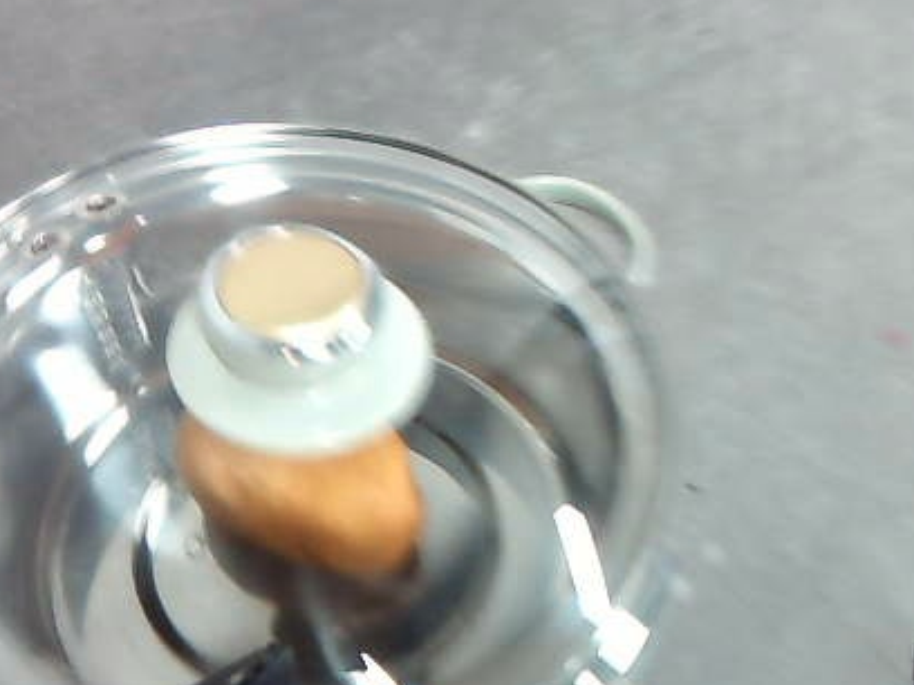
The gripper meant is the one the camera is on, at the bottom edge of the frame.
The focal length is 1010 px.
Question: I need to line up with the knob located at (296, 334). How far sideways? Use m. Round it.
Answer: left by 0.08 metres

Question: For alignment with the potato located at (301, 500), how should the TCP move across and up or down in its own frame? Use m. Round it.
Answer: left by 0.10 metres, down by 0.06 metres

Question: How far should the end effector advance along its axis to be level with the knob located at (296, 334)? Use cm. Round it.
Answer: ~14 centimetres

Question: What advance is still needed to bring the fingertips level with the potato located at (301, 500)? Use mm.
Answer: ~202 millimetres

